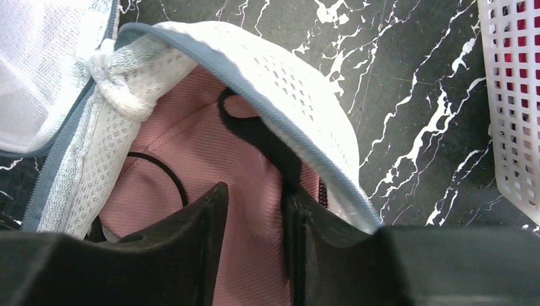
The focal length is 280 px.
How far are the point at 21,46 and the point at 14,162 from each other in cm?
8.8

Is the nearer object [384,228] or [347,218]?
[384,228]

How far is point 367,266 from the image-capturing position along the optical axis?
4.3 centimetres

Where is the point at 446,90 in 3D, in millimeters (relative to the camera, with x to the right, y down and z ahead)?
(148, -55, 230)

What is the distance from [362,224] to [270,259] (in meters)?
0.051

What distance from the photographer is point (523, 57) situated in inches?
7.18

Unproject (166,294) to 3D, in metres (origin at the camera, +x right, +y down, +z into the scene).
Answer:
(-0.023, 0.030, 0.060)

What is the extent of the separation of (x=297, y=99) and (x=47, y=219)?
11.7cm

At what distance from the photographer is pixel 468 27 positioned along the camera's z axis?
21.9cm

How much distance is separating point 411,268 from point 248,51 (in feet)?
0.296

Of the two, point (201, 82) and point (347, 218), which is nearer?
point (347, 218)

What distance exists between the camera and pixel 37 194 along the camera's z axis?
0.117 m

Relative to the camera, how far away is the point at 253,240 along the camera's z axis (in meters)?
0.139

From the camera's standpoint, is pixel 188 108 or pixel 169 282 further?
pixel 188 108

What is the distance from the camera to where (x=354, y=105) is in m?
0.222

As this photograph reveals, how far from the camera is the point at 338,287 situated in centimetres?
5.6

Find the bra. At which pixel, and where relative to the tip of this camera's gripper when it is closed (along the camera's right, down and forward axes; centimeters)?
[206,156], offset (-2.9, -1.7, 1.4)

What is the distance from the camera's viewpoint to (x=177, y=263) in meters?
0.064
